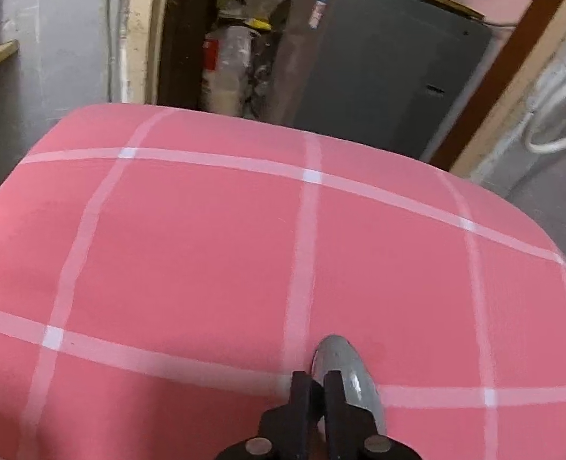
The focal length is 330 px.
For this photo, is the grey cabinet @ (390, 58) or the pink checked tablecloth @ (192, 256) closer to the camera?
pink checked tablecloth
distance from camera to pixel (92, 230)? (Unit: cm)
13.6
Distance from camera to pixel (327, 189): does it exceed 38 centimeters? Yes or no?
no
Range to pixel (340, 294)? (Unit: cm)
14.1
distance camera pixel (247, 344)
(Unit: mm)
122
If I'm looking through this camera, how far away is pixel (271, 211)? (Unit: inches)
6.2
